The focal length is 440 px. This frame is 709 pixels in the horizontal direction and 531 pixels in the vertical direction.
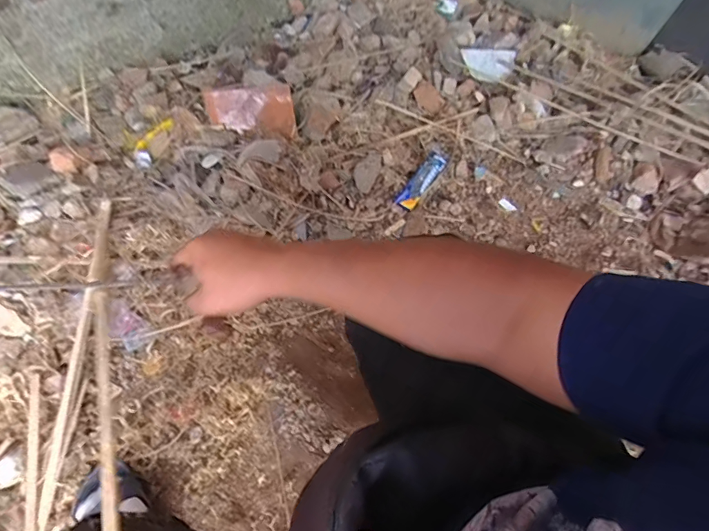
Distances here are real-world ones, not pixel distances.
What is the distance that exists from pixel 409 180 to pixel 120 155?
2.320 ft

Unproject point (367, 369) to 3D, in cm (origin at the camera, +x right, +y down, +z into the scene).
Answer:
(1.5, 11.6, 49.5)

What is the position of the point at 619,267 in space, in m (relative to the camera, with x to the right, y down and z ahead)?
(0.576, 0.004, 0.943)

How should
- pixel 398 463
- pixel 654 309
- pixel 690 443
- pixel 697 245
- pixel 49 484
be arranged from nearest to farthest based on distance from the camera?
pixel 690 443, pixel 654 309, pixel 398 463, pixel 49 484, pixel 697 245

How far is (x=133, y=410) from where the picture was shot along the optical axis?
798mm

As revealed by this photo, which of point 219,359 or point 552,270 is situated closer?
point 552,270

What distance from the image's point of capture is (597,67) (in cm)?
125.3

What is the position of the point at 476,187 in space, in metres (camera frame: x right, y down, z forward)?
(0.294, -0.189, 1.057)

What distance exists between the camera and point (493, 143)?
1127 mm

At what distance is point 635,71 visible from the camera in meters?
1.198

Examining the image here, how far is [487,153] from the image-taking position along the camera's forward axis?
111.9 centimetres

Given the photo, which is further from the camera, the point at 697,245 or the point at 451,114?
the point at 451,114

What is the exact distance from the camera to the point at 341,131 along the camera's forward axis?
1.099 m

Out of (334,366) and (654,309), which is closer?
(654,309)

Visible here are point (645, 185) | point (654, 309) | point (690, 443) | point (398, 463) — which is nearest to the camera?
point (690, 443)

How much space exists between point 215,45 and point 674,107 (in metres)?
1.278

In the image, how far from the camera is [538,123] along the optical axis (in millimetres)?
1141

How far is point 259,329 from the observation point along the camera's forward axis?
0.891 metres

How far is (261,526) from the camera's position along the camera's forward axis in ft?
2.368

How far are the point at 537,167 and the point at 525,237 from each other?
206mm

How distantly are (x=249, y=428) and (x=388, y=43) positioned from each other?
1114 millimetres

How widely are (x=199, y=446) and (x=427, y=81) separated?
1024 millimetres

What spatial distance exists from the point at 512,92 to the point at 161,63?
0.963 meters
